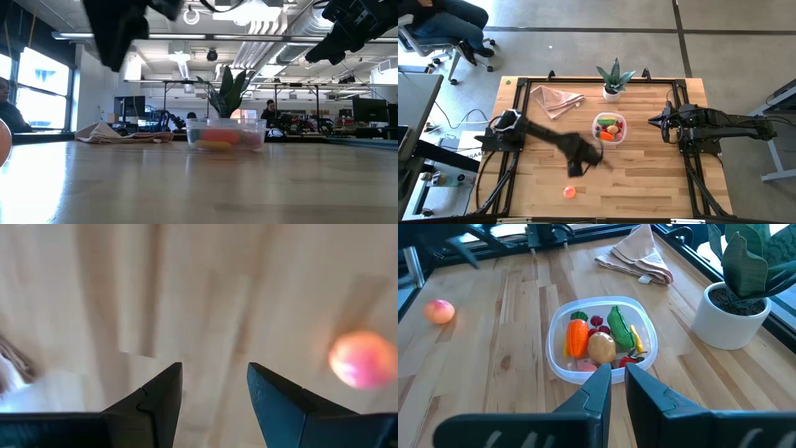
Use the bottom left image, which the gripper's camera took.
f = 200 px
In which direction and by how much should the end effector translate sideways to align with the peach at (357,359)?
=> 13.6 centimetres right
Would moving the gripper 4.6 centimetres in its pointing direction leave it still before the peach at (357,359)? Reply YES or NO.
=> YES
